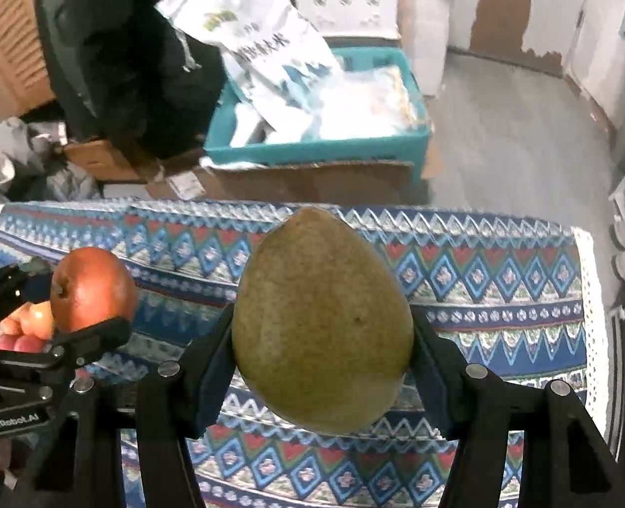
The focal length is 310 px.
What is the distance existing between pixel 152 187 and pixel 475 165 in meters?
0.925

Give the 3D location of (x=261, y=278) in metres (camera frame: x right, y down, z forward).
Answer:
(-0.014, 0.007, 0.083)

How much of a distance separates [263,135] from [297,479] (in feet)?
1.665

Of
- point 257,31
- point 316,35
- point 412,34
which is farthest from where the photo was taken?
point 412,34

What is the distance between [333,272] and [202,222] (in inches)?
11.72

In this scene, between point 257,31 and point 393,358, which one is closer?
point 393,358

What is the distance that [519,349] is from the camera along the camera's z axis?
24.3 cm

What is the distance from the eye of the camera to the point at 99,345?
0.411 ft

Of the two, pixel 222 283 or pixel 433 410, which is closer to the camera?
pixel 433 410

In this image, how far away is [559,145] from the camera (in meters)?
0.809

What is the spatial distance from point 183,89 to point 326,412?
2.116ft

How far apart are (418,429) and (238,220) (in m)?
0.283

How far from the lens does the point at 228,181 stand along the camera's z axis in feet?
1.653

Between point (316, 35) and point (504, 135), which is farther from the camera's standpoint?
point (504, 135)

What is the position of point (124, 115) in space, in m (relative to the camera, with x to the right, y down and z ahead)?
(-0.388, -0.274, 0.492)

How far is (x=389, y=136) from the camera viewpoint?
0.402 m

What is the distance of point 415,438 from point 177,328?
0.858ft

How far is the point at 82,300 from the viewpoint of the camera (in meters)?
0.130

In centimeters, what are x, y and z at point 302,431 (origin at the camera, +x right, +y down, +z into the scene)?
(-1.0, 16.4, 24.9)

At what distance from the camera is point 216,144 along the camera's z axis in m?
0.464

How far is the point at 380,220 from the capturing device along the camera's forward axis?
31.0 cm

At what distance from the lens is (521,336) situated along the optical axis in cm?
24.7

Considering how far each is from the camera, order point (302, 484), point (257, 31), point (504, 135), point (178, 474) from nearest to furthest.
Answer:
1. point (178, 474)
2. point (302, 484)
3. point (257, 31)
4. point (504, 135)
